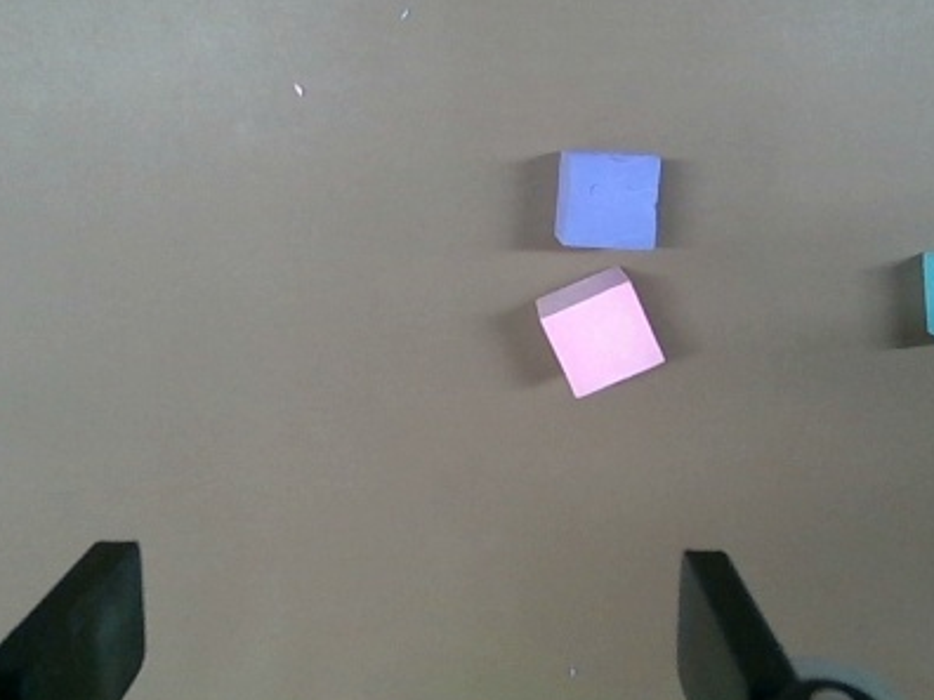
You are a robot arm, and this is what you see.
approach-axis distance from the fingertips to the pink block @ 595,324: 42.8cm
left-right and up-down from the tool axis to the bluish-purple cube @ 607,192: 9.7cm right, then 6.3cm up
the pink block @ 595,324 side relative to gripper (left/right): right
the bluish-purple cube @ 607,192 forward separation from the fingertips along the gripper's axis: 42.2cm
